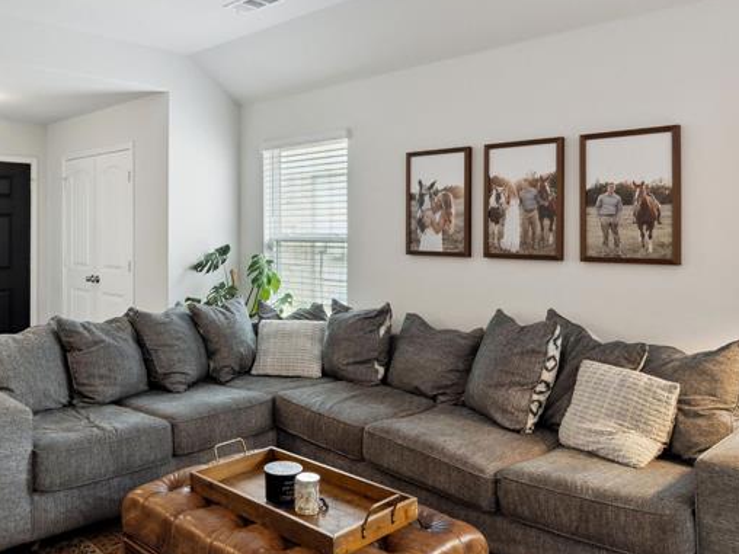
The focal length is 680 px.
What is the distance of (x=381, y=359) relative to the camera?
3.94 m

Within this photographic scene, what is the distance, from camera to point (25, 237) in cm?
617

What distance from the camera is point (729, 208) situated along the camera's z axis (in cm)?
320

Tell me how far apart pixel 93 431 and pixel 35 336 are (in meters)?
0.72

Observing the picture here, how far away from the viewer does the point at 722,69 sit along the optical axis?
126 inches

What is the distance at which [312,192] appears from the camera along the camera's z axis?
193 inches

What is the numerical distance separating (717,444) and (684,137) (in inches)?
56.8

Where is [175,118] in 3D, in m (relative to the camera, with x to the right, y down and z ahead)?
(-1.46, -1.18, 4.90)

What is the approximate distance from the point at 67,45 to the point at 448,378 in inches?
126

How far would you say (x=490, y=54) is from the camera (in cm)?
394

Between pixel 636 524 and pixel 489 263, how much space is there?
5.93 ft

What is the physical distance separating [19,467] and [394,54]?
10.2ft

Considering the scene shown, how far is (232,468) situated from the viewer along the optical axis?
251cm

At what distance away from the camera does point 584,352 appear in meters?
3.32

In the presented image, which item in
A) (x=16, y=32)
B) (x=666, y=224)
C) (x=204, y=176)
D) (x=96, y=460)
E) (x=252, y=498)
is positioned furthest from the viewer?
(x=204, y=176)

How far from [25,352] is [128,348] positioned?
21.0 inches

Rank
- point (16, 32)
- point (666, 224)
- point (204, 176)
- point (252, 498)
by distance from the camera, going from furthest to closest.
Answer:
point (204, 176), point (16, 32), point (666, 224), point (252, 498)

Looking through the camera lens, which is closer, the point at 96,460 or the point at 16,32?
the point at 96,460

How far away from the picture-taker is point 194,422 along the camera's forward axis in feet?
10.6

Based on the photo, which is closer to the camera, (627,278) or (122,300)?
(627,278)

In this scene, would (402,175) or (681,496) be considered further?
(402,175)

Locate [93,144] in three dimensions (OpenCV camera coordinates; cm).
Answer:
(-239, -114, 559)

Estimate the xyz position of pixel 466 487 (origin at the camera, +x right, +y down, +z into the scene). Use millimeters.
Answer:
(366, 841, 2804)
